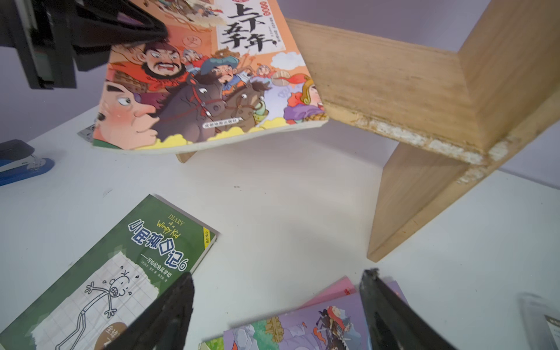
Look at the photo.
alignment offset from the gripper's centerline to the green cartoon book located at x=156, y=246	left: 0.176 m / down: 0.134 m
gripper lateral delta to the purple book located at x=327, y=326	right: 0.063 m
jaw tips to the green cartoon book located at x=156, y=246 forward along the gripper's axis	0.149 m
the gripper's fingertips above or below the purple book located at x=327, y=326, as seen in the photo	above
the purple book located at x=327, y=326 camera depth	0.237 m
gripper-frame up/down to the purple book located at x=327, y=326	down: 0.175 m
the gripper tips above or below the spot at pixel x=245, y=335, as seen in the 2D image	above
